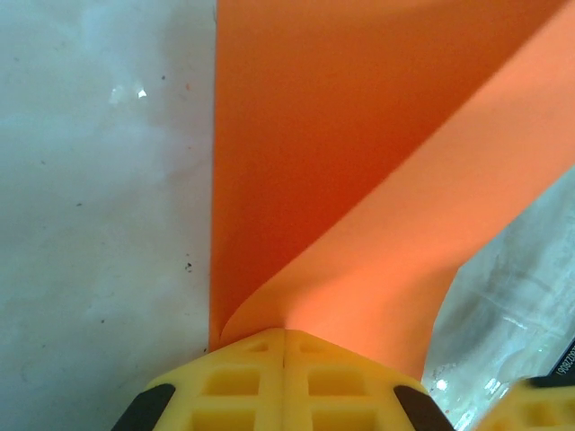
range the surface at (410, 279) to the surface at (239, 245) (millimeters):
74
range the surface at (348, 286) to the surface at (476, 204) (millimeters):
68
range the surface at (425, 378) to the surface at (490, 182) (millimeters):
88
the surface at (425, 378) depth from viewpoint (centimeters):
15
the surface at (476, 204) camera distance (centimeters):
13
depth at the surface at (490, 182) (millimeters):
134
